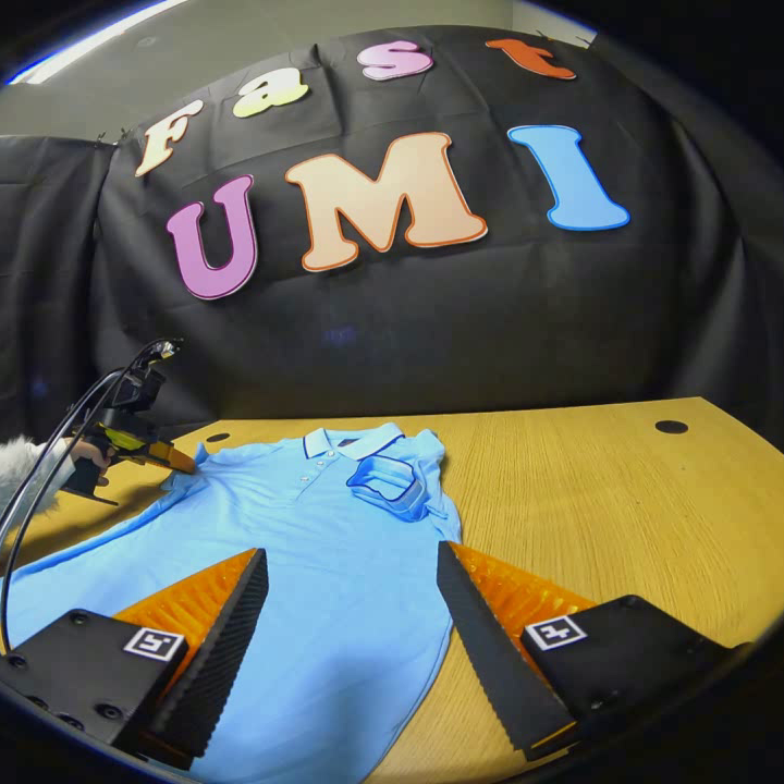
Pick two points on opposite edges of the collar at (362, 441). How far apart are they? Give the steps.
Actual size ≈ 15.0 cm
Edge pixels: (304, 447), (395, 439)
Size in pixels = √((395 − 304)² + (447 − 439)²) = 91 px
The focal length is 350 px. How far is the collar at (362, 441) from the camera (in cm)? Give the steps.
Distance = focal length × actual size ÷ size in pixels = 350 × 15.0 ÷ 91 = 57.7 cm
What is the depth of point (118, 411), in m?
0.35
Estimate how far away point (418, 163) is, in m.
0.52
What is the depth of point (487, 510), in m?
0.31
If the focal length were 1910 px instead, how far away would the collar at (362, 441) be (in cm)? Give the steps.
Distance = focal length × actual size ÷ size in pixels = 1910 × 15.0 ÷ 91 = 314.8 cm
